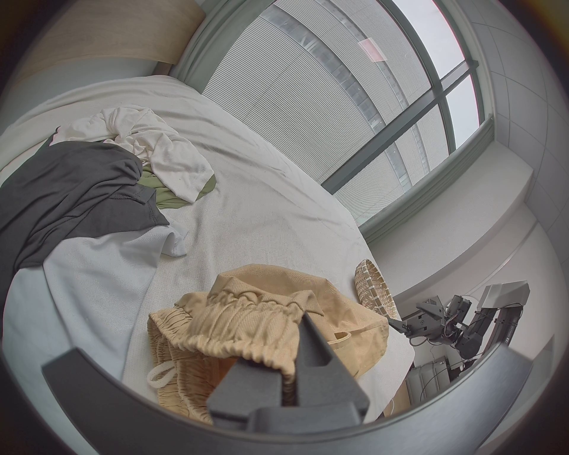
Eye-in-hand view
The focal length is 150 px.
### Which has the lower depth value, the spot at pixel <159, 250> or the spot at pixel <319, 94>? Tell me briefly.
The spot at pixel <159, 250> sits closer.

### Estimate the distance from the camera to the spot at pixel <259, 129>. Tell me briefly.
Approximately 1043 millimetres.

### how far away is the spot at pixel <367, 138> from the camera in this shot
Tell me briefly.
Somewhere near 1189 millimetres.

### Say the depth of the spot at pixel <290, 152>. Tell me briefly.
Somewhere near 1216 millimetres.

